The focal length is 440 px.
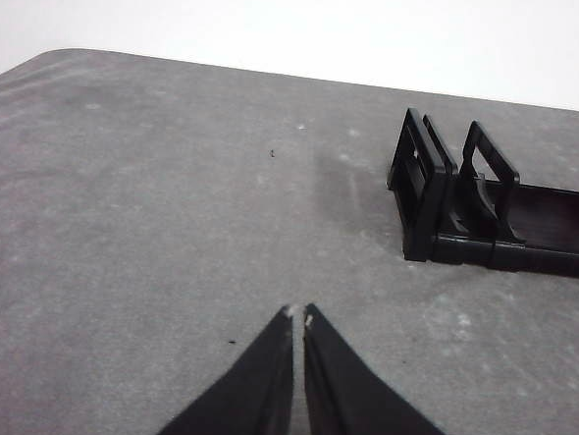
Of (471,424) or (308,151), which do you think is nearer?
(471,424)

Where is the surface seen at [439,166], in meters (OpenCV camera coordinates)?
(0.103, -0.035, 0.303)

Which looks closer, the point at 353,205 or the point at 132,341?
the point at 132,341

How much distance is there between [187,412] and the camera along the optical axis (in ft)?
0.247

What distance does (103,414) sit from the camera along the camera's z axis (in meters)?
0.214

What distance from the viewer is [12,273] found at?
0.284m

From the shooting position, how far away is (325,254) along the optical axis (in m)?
0.334

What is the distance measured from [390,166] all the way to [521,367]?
0.253m

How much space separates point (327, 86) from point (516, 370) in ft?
1.671

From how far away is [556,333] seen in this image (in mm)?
291

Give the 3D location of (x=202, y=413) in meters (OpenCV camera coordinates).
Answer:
(-0.014, 0.032, 0.075)

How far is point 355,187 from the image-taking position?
425 millimetres

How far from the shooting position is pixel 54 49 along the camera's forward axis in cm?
70.5

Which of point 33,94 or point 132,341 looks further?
point 33,94

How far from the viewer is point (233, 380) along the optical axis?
3.33 inches

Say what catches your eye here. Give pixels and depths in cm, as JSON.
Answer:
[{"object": "rack", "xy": [469, 206], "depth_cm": 38.9}]

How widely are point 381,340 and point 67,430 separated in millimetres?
170
